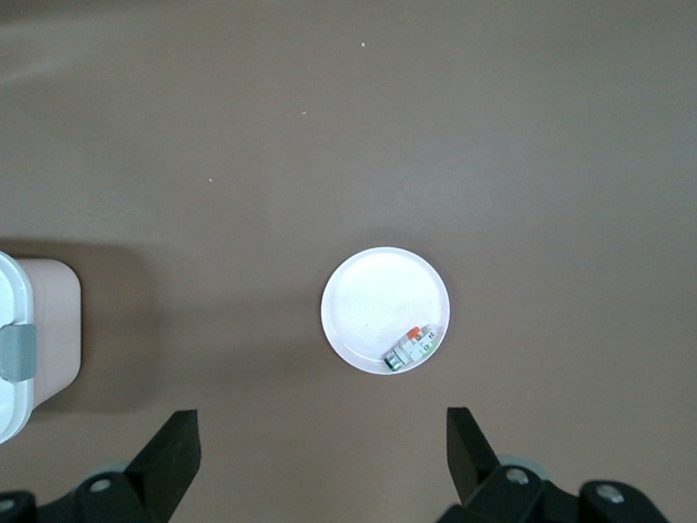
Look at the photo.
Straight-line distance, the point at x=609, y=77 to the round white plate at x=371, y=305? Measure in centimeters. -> Approximately 47 centimeters.
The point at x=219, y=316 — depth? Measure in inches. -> The depth is 25 inches.
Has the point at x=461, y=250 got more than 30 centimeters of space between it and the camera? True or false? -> true
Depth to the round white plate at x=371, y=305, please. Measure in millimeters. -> The depth is 618 millimeters.
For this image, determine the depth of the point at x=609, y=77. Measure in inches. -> Around 23 inches.
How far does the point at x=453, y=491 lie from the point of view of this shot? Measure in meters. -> 0.64 meters or so.
